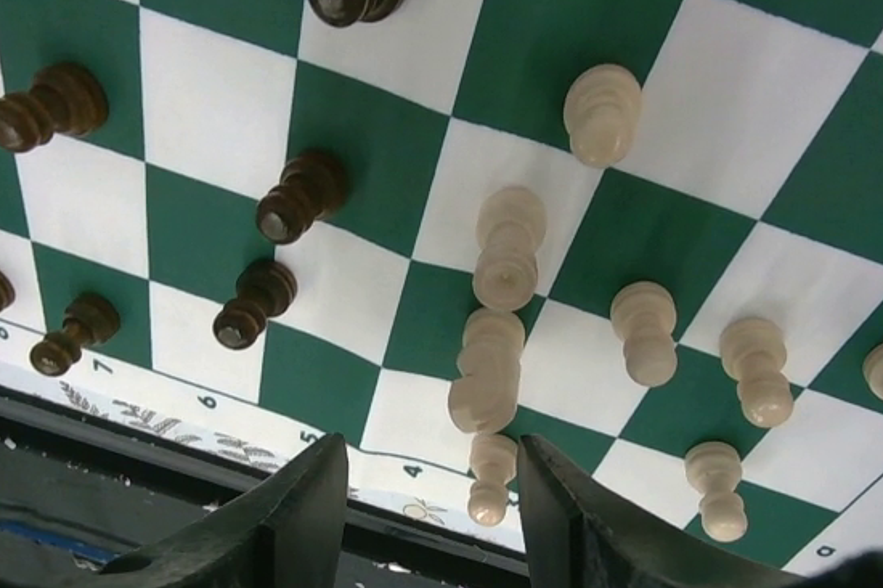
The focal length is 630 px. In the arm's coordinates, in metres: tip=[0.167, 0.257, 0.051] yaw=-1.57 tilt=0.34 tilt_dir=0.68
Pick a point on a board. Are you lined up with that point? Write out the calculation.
Board: pixel (773, 195)
Spot straight below the gripper: (458, 360)
Error right in the image ≈ 0.070 m
Error up in the image ≈ 0.054 m
Image right, in the arm's axes = (cos(yaw), sin(yaw)) = (cos(-1.57), sin(-1.57)) = (0.001, -1.000)
Image up, in the arm's axes = (-sin(yaw), cos(yaw)) = (1.000, 0.001)
Move = error right × image right + error up × image up = 0.070 × (0.001, -1.000) + 0.054 × (1.000, 0.001) = (0.054, -0.070) m
Target = tip + move = (0.167, 0.257) + (0.054, -0.070) = (0.221, 0.187) m
Distance to move = √(0.054² + (-0.070)²) = 0.088 m
Lined up (within 0.02 m)? 0.088 ≥ 0.02, so no
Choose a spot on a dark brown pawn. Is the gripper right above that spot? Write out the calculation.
Dark brown pawn: pixel (66, 103)
Spot straight below the gripper: (458, 360)
Error right in the image ≈ -0.091 m
Error up in the image ≈ 0.070 m
Image right, in the arm's axes = (cos(yaw), sin(yaw)) = (cos(-1.57), sin(-1.57)) = (0.001, -1.000)
Image up, in the arm's axes = (-sin(yaw), cos(yaw)) = (1.000, 0.001)
Move = error right × image right + error up × image up = -0.091 × (0.001, -1.000) + 0.070 × (1.000, 0.001) = (0.070, 0.091) m
Target = tip + move = (0.167, 0.257) + (0.070, 0.091) = (0.237, 0.348) m
Distance to move = √(0.070² + 0.091²) = 0.115 m
Lined up (within 0.02 m)? 0.115 ≥ 0.02, so no
